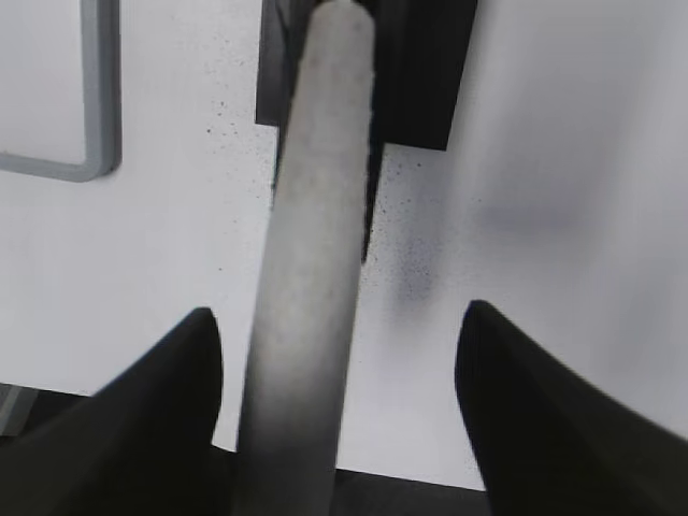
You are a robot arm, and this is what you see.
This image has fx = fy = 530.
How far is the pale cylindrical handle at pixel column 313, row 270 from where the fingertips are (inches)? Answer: Roughly 1.8 in.
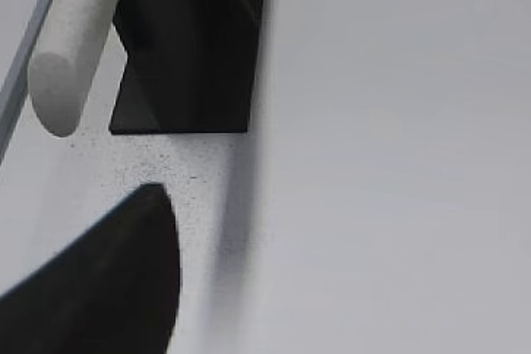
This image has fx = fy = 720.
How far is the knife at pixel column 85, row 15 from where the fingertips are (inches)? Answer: Roughly 7.4 in.
